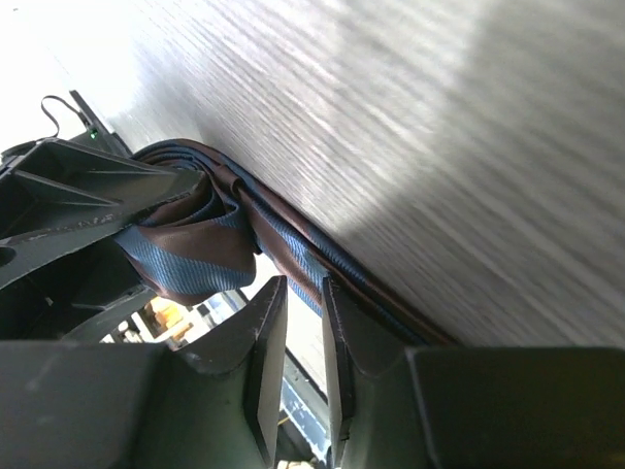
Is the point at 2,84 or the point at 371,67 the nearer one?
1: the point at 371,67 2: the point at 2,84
1
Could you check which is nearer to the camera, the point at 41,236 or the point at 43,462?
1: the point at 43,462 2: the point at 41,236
1
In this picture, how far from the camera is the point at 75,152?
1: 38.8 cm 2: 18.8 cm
2
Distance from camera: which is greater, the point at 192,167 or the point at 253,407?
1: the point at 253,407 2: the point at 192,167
2
